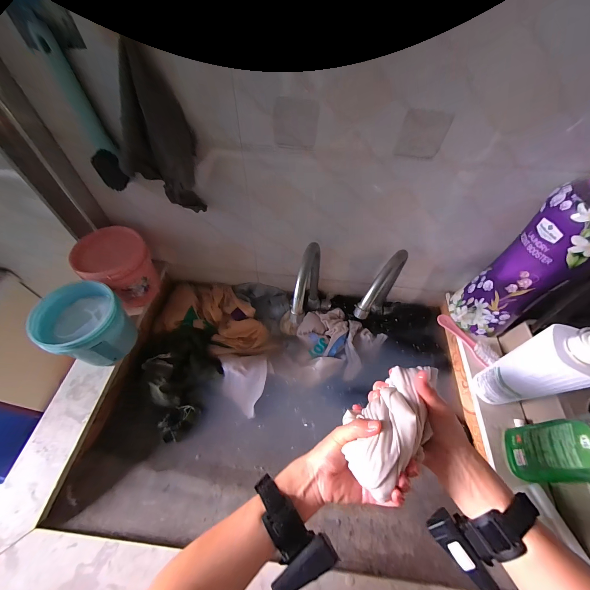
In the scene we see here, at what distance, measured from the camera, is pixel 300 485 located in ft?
1.004

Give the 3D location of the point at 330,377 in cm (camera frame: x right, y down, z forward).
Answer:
(7.8, 18.1, 58.2)

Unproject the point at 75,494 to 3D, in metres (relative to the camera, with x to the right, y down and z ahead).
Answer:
(-0.348, 0.316, 0.414)

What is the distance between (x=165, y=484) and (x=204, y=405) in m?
0.135

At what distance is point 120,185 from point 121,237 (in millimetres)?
105

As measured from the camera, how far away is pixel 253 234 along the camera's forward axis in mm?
552

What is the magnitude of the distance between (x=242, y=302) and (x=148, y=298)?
0.669ft

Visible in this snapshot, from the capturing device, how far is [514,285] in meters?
0.446

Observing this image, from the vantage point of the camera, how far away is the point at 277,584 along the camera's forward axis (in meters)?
0.270

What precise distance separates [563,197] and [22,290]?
1286mm

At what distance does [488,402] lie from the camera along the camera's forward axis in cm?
47.1

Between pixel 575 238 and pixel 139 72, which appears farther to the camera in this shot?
pixel 575 238

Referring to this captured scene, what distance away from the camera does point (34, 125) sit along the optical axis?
1.271ft

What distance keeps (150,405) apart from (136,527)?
0.197m

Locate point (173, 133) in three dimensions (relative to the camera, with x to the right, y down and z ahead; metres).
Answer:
(-0.168, -0.223, 0.367)

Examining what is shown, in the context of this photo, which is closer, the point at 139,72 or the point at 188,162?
the point at 139,72

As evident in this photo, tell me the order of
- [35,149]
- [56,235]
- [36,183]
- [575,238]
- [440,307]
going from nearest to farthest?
1. [575,238]
2. [35,149]
3. [36,183]
4. [440,307]
5. [56,235]

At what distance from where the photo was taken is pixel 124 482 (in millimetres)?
432

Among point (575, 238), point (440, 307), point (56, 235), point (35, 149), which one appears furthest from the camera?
point (56, 235)

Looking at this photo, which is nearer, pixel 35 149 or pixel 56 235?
pixel 35 149

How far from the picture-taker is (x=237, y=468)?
462 millimetres

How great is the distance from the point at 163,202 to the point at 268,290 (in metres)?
0.298

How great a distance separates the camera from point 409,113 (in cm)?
34.0
